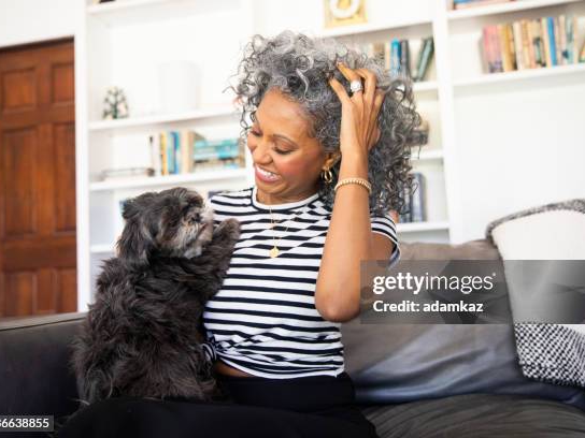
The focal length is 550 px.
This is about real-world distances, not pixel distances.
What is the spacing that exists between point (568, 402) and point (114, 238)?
107 inches

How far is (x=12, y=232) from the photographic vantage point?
400cm

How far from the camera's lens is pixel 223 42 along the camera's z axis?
137 inches

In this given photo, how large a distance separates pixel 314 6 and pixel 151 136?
4.15 ft

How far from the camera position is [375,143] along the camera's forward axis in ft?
3.89

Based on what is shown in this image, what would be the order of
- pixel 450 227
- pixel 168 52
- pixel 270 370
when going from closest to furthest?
pixel 270 370, pixel 450 227, pixel 168 52

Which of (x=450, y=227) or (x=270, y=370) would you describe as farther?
(x=450, y=227)

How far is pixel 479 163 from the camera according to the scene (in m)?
3.09

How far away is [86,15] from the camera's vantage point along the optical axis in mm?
3397

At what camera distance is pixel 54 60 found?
154 inches

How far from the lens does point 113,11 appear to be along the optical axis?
11.2 feet

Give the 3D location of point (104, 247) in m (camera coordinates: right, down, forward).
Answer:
(-1.10, 0.17, 3.25)

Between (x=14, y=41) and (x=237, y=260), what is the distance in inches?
136

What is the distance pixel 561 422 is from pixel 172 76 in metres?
2.72

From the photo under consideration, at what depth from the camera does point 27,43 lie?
3.90m

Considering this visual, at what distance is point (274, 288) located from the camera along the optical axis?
1.14m

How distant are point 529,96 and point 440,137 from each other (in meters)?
0.52

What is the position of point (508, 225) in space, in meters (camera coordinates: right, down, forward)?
(0.75, 0.02, 1.91)

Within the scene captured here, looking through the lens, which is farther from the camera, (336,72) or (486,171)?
(486,171)

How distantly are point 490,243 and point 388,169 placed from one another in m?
0.91

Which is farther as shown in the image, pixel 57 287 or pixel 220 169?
pixel 57 287

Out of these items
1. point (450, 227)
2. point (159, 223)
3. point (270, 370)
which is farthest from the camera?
point (450, 227)

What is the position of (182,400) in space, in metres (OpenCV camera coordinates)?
(-0.22, 0.37, 1.12)
